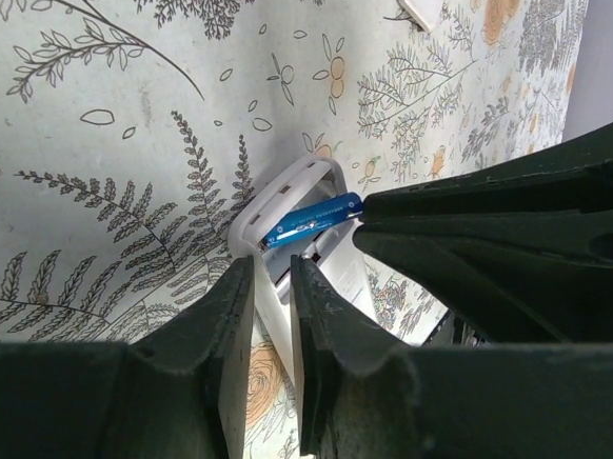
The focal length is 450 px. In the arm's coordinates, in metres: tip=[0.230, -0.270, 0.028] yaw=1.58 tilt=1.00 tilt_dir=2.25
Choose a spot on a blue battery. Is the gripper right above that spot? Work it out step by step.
Blue battery: at (313, 220)
Spot straight below the gripper: (265, 264)
Gap right in the picture ≈ 0.021 m
Gap up in the picture ≈ 0.010 m
Picture right, in the arm's axes = (cos(yaw), sin(yaw)) = (cos(1.58), sin(1.58)) = (-0.009, 1.000)
Picture up, in the arm's axes = (-sin(yaw), cos(yaw)) = (-1.000, -0.009)
Move = gap right × picture right + gap up × picture up = 0.021 × (-0.009, 1.000) + 0.010 × (-1.000, -0.009) = (-0.010, 0.021) m
New position = tip + move = (0.230, -0.270) + (-0.010, 0.021) = (0.220, -0.249) m
Distance to move = √((-0.010)² + 0.021²) = 0.023 m
Lined up (within 0.02 m)? 0.023 ≥ 0.02, so no
